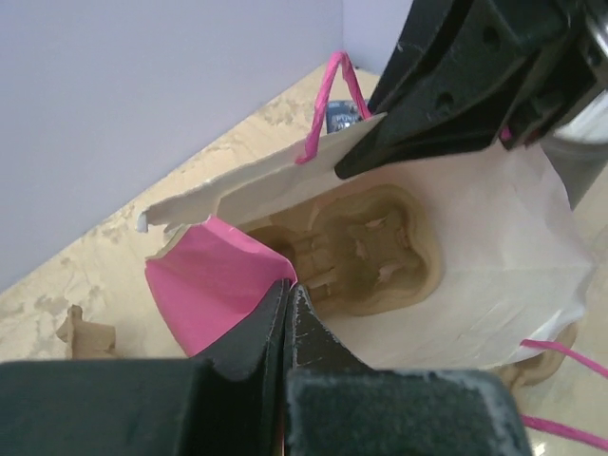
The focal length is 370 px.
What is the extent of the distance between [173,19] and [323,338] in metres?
0.57

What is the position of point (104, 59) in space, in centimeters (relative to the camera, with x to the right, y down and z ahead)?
(-26.5, -22.1, 47.2)

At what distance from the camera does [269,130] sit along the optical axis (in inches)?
26.99

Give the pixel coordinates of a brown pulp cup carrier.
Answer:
(380, 247)

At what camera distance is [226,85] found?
0.65 m

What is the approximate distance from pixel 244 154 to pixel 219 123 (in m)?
0.08

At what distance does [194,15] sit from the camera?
541 millimetres

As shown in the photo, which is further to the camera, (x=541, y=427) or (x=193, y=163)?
(x=193, y=163)

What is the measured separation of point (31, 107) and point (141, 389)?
1.758 ft

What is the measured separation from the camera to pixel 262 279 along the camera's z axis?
153 millimetres

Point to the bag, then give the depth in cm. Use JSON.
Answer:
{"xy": [494, 285], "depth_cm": 28.0}

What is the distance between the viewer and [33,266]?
518 millimetres

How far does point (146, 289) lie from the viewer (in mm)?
486

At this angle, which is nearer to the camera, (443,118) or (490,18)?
(490,18)

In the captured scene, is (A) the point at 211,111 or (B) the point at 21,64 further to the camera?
(A) the point at 211,111

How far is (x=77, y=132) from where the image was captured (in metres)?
0.49

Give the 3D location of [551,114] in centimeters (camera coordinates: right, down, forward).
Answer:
(10.6, -5.1, 16.1)

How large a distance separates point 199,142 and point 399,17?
46.8 centimetres

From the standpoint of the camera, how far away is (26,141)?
1.458 feet
